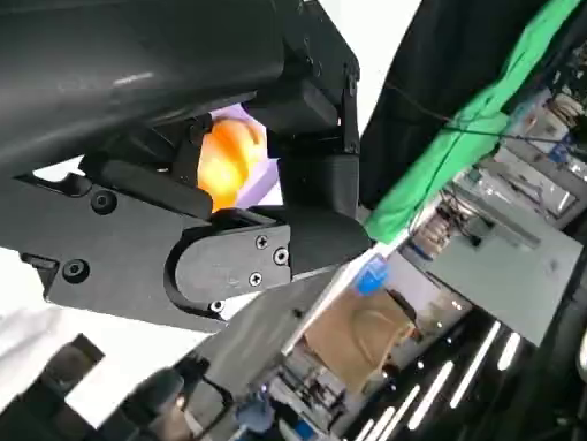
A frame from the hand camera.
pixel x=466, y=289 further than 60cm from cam Yes
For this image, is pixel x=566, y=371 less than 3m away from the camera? No
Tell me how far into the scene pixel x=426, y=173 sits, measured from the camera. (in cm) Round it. ~88cm
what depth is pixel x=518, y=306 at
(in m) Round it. ~1.23m
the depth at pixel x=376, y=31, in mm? ~484mm
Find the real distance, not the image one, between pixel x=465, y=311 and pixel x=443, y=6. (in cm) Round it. ~495cm
